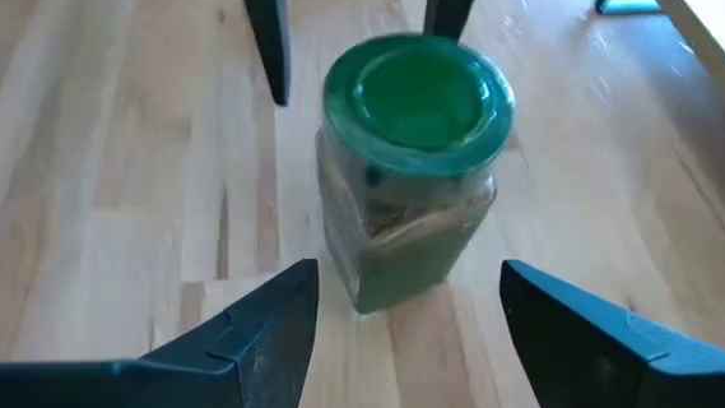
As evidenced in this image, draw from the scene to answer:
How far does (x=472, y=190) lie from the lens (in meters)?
0.098

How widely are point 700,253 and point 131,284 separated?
26.7cm

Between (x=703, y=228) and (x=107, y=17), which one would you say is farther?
(x=107, y=17)

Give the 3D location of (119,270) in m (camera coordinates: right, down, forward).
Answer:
(-0.107, 0.029, 0.183)

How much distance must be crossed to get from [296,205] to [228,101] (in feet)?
0.257

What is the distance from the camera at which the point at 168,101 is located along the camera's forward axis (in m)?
0.231

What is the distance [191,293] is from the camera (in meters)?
0.179

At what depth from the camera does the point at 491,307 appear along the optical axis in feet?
0.593

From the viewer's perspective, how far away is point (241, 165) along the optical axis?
0.696ft

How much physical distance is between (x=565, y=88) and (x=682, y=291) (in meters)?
0.129

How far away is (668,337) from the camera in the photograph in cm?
6.3

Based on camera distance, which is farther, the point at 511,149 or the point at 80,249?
the point at 511,149

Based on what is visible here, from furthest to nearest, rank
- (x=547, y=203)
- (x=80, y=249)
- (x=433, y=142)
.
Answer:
(x=547, y=203) > (x=80, y=249) > (x=433, y=142)

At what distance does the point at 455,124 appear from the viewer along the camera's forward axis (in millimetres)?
92

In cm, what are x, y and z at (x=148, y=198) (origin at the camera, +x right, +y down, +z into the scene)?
(-10.3, -0.3, 20.1)

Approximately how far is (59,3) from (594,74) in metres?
0.344

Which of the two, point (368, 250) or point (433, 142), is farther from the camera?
point (368, 250)

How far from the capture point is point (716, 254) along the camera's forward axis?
197mm

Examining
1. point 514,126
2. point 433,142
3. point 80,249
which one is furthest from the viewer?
point 514,126

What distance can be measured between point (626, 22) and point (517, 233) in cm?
19.6

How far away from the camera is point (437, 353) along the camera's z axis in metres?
0.171

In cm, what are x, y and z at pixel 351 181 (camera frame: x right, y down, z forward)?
(-0.3, -0.5, 9.8)

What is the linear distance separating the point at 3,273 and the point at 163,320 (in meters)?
0.075
